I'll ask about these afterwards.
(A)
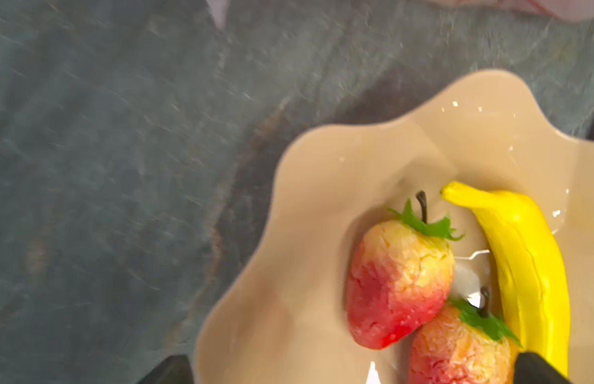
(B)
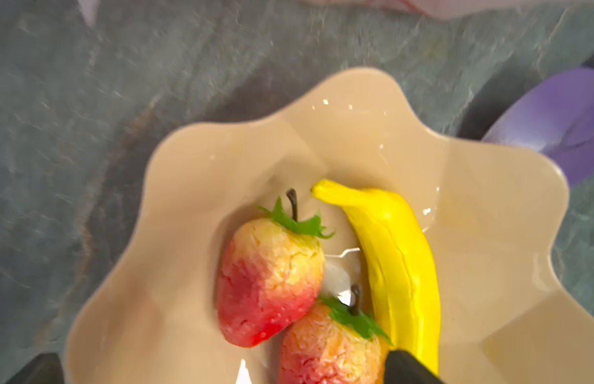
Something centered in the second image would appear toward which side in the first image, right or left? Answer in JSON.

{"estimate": "right"}

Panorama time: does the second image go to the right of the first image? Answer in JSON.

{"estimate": "yes"}

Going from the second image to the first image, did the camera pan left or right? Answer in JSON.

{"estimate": "left"}

